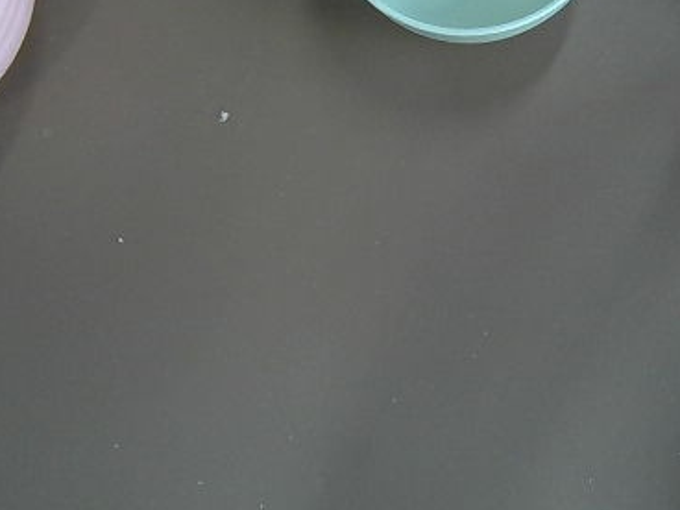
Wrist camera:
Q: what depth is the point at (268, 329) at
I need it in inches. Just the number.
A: 17.0
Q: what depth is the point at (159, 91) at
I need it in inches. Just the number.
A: 18.1
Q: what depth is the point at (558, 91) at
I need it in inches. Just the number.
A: 16.4
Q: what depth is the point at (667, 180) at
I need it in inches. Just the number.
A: 15.7
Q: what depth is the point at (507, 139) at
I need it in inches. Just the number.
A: 16.5
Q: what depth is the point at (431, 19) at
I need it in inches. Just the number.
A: 16.5
